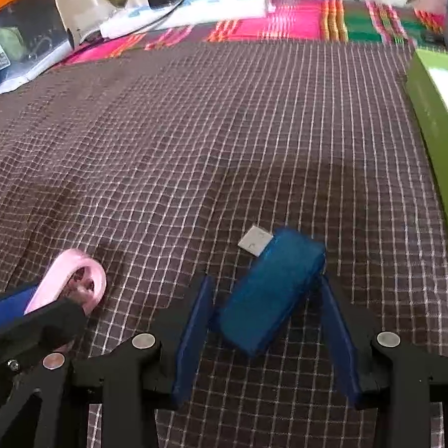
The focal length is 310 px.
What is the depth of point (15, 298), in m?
0.096
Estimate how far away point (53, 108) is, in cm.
25.1
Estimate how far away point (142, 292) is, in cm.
12.8
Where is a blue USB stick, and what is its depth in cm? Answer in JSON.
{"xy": [262, 300], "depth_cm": 10.7}
